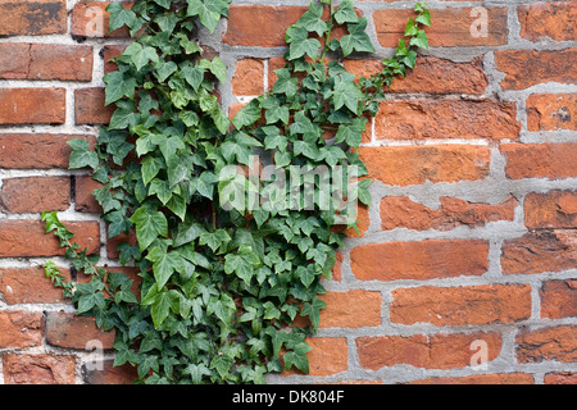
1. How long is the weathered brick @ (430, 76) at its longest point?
Roughly 8.6 inches.
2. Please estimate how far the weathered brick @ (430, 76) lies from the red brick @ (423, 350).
~17.1 inches
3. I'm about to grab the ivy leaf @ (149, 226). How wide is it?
Something like 2.3 inches.
